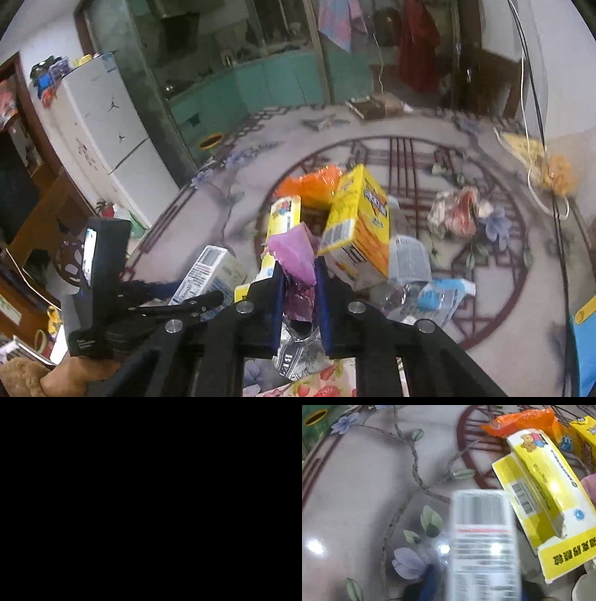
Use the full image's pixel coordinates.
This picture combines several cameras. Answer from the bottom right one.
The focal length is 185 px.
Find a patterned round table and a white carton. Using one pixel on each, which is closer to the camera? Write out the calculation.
Patterned round table: pixel (354, 482), depth ~ 17.1 cm
White carton: pixel (483, 573), depth ~ 9.7 cm
Comparison: 9.7 < 17.1
Closer: white carton
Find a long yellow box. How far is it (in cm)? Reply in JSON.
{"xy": [549, 501], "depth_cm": 14.9}
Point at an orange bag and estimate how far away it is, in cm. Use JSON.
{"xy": [525, 420], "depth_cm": 18.7}
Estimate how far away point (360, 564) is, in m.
0.133
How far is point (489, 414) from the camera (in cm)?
28.0
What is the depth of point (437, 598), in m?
0.134
